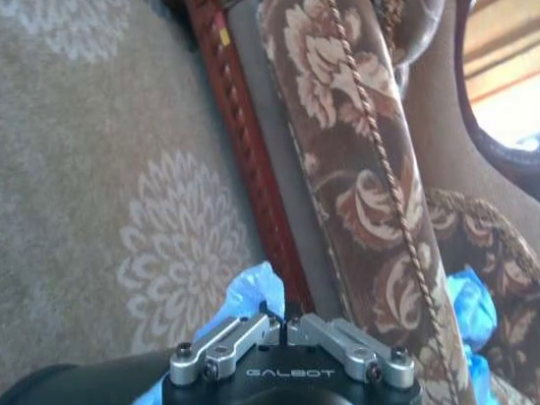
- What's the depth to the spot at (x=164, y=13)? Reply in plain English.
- I'd say 81 cm.
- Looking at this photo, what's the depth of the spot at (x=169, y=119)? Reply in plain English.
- The camera is 74 cm from the spot at (x=169, y=119).
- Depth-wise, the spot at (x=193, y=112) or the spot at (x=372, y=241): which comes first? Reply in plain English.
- The spot at (x=372, y=241) is in front.
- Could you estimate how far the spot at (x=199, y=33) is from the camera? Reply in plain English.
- 76 cm.
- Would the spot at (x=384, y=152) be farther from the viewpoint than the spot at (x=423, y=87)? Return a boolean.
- False
